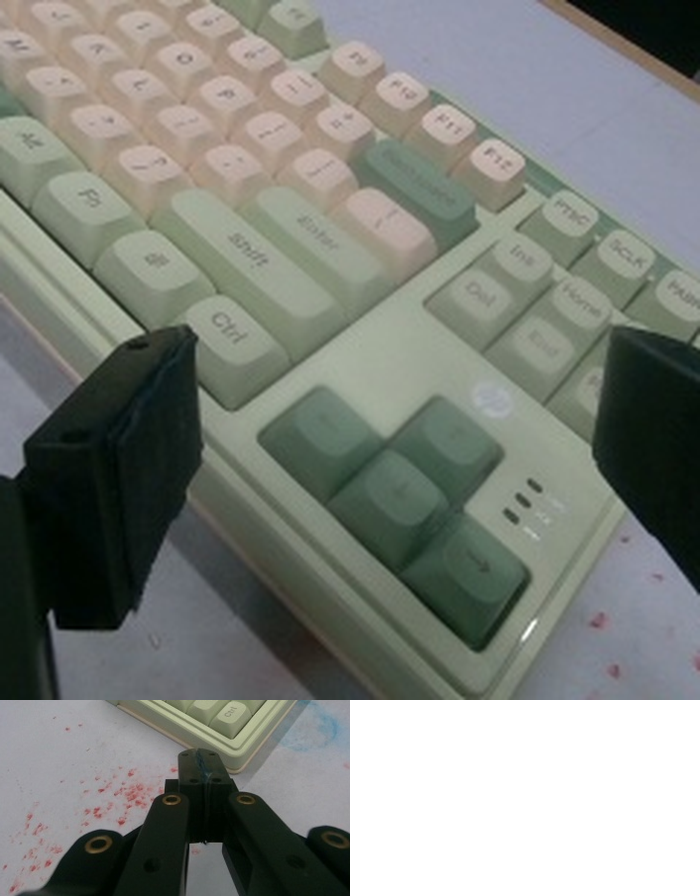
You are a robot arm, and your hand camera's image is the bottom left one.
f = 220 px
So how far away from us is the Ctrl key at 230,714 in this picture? Around 132 mm.
